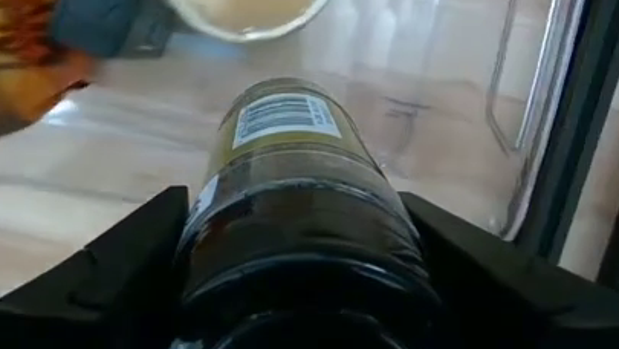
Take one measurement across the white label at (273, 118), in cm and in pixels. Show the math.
True size: about 2.2 cm
Endpoints: (238, 122), (330, 113)
Apparent size = sqrt((330 - 238)^2 + (122 - 113)^2) = 92 px
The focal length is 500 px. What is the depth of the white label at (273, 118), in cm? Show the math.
Depth = focal length * true size / apparent size = 500 * 2.2 / 92 = 12.0 cm
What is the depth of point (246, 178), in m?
0.085
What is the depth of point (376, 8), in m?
0.267
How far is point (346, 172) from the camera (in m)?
0.086
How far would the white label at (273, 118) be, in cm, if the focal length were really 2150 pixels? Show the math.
Depth = focal length * true size / apparent size = 2150 * 2.2 / 92 = 51.4 cm
